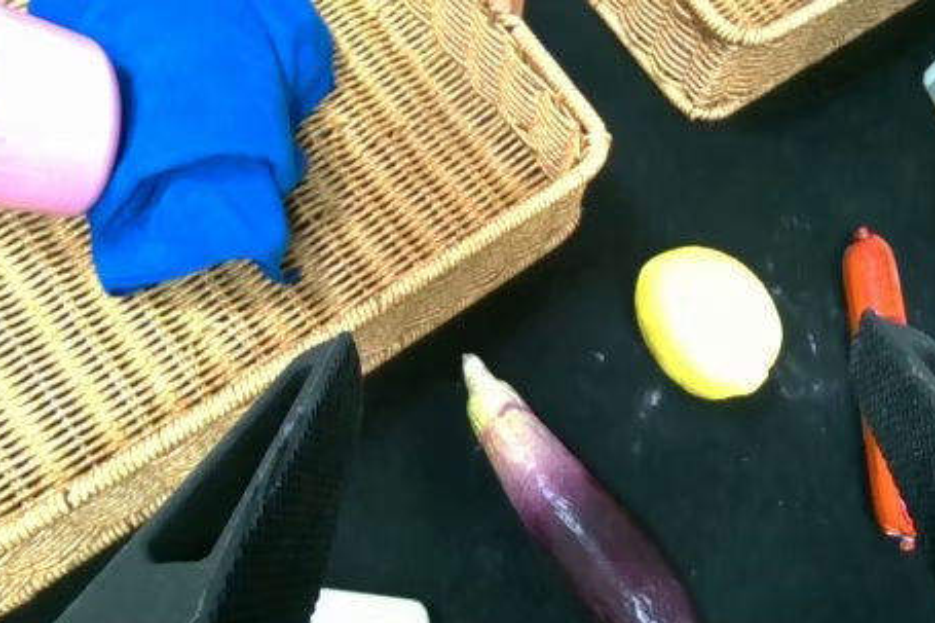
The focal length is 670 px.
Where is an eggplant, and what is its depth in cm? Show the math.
Location: (580, 525)
Endpoints: (536, 542), (605, 489)
Size in the image = √((605 − 536)² + (542 − 489)²) = 87 px
True size ≈ 3.9 cm
Depth = focal length × true size ÷ size in the image = 670 × 3.9 ÷ 87 = 30.0 cm
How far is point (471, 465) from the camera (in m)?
0.328
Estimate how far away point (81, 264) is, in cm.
31.9
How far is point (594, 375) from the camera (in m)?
0.352
